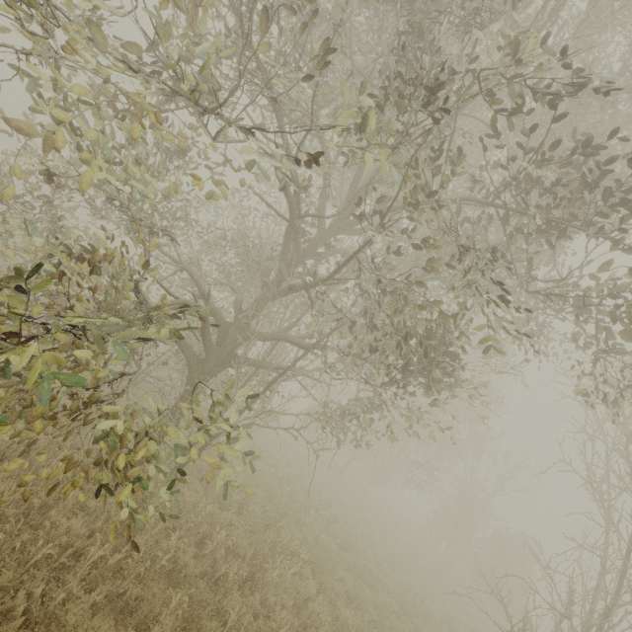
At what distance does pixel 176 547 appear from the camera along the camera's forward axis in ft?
18.5

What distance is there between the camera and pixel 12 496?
409 cm

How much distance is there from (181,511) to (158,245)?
5.20 meters

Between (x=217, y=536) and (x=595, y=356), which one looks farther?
(x=217, y=536)

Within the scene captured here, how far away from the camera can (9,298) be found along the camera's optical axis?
6.66ft

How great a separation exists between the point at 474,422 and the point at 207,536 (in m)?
20.7

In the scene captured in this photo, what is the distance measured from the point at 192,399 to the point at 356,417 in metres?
5.44

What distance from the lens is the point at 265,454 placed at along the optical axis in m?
14.8

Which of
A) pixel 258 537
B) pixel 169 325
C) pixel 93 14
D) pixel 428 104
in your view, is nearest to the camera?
pixel 169 325

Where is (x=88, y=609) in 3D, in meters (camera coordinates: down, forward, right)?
(3.52, 3.78, -2.73)

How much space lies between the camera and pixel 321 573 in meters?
8.52

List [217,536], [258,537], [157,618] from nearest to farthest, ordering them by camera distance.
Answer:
[157,618]
[217,536]
[258,537]

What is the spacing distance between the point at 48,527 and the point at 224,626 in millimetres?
3279

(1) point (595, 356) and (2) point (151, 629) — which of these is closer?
(2) point (151, 629)

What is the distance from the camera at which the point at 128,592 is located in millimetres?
4469

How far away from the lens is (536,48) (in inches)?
133

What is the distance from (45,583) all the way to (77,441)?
3.25 meters

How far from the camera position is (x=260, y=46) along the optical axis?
3547 mm

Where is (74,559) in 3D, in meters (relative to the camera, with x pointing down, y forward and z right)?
(3.25, 4.21, -3.22)

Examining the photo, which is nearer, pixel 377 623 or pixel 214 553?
pixel 214 553

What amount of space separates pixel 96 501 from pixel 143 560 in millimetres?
1367

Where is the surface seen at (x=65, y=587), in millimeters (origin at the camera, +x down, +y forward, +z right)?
(3418, 3984, -3156)

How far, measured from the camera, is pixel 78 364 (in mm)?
2779
